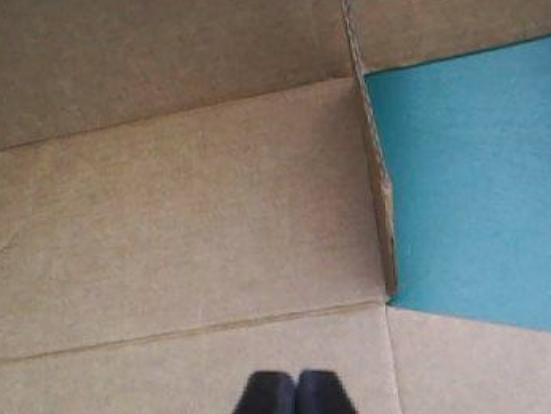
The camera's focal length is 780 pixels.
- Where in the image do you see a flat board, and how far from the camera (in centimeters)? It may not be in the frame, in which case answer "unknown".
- column 66, row 242, 34 cm
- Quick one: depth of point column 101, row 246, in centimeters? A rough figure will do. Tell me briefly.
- Maybe 33 cm.
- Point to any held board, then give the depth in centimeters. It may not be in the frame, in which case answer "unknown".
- unknown
